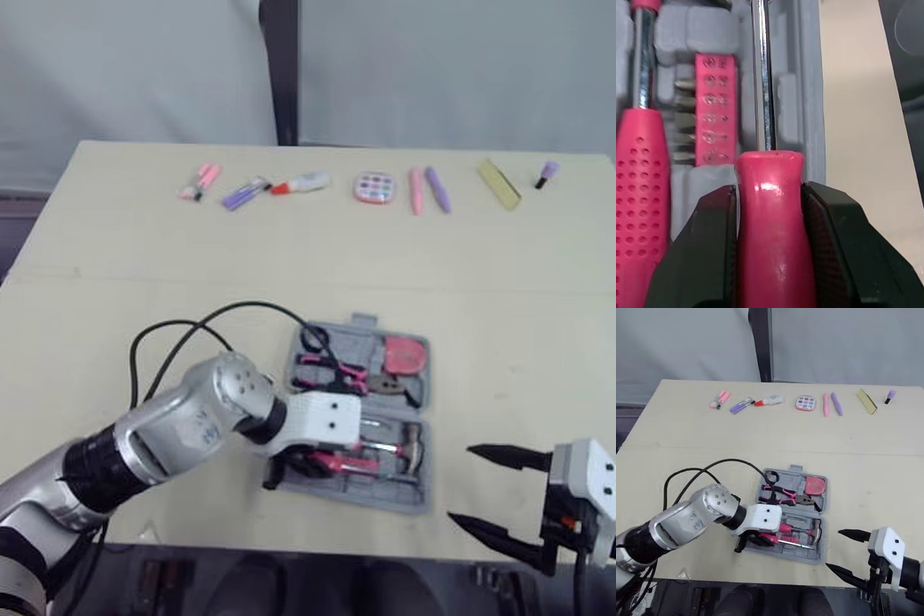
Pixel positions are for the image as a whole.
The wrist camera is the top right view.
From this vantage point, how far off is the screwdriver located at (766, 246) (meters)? 0.08 meters
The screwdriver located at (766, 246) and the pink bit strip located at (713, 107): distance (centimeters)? 7 centimeters
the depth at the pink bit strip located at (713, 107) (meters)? 0.14 meters
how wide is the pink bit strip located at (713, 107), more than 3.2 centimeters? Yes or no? No
